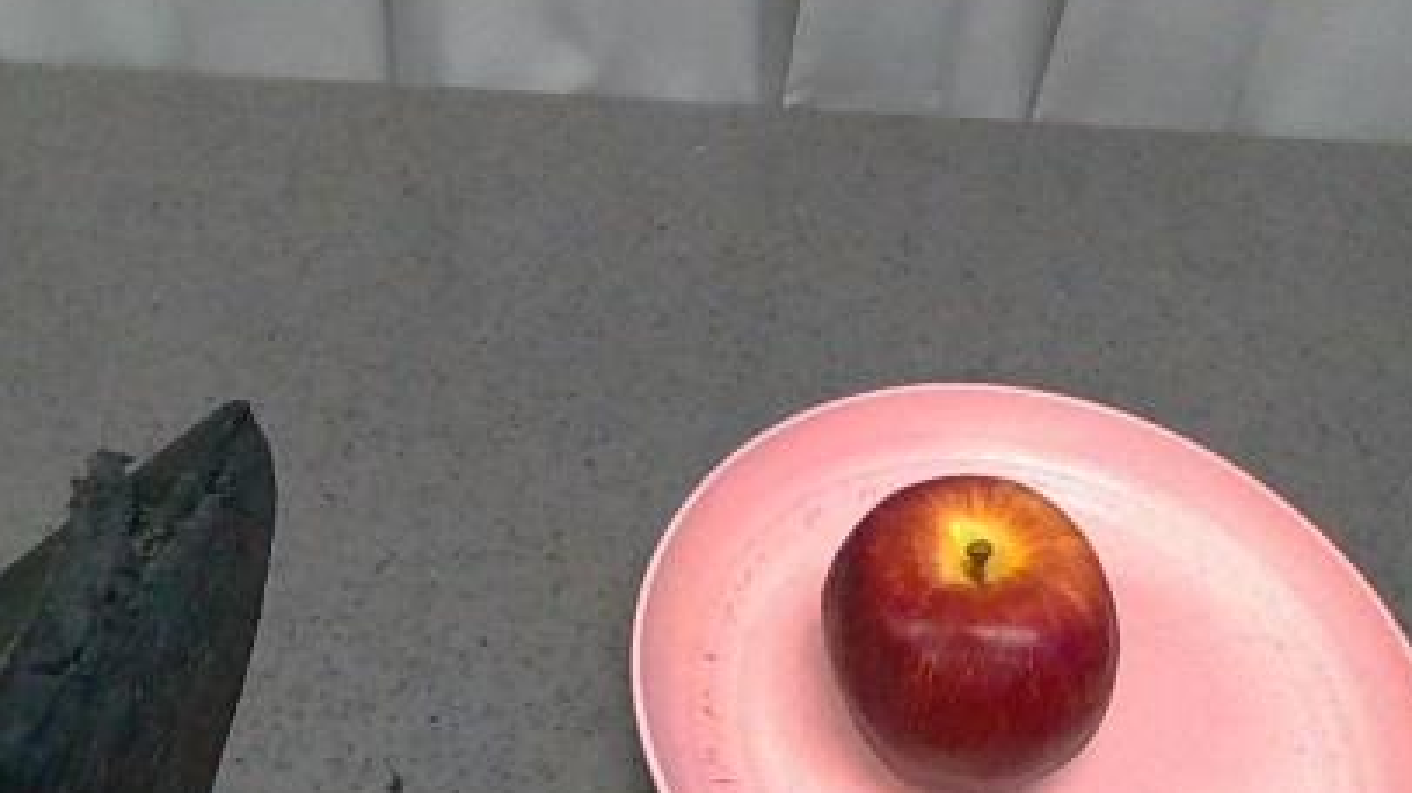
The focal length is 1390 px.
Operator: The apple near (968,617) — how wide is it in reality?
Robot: ~0.075 m
